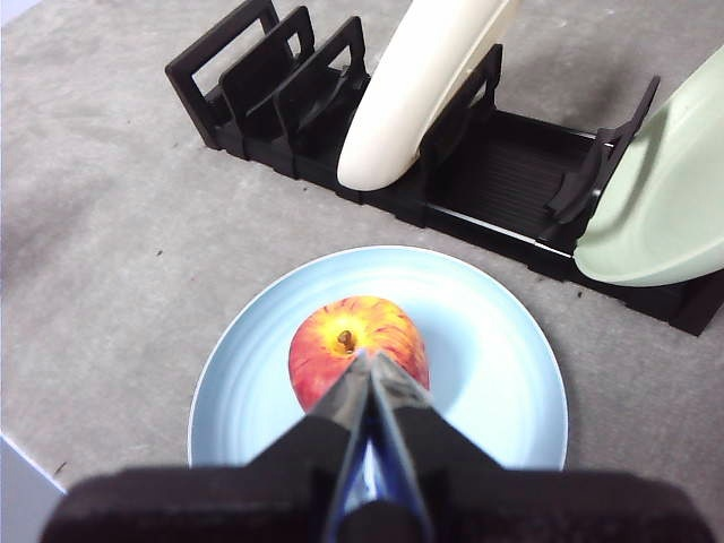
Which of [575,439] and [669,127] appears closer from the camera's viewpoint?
[575,439]

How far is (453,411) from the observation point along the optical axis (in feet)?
0.927

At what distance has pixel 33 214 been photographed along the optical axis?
0.435m

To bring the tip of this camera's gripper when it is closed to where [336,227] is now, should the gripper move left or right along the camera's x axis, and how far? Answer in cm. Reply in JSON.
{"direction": "left", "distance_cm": 2.5}

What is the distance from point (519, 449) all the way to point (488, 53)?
246 millimetres

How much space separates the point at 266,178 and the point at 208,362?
6.94 inches

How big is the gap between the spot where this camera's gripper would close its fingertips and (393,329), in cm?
11.7

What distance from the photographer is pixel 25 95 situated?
54.8cm

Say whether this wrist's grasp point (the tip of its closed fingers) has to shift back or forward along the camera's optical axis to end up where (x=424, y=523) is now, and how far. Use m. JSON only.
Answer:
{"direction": "back", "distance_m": 0.062}

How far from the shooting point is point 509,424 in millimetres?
272

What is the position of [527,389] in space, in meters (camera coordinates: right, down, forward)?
(0.085, 0.065, 0.277)

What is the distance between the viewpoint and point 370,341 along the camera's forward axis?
0.245m

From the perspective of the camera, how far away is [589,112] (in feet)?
1.304

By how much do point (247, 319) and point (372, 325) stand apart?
10.0 cm

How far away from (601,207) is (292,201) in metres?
0.219

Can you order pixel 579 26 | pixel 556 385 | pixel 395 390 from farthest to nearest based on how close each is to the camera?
pixel 579 26 → pixel 556 385 → pixel 395 390

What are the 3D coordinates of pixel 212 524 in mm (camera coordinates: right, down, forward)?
(-17, 26, 53)

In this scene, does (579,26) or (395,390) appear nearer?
(395,390)

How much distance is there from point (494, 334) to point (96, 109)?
45.1cm

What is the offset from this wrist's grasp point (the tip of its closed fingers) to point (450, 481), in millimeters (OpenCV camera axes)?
(9, -2, -75)

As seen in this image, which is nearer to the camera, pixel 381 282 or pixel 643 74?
pixel 381 282

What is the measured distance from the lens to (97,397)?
0.326m

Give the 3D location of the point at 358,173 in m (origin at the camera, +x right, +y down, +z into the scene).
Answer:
(-0.007, -0.053, 0.279)

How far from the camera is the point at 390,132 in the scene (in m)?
0.249

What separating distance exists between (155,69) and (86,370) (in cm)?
34.1

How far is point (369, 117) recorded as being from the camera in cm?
23.9

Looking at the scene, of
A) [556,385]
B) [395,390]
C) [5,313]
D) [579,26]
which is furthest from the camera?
[579,26]
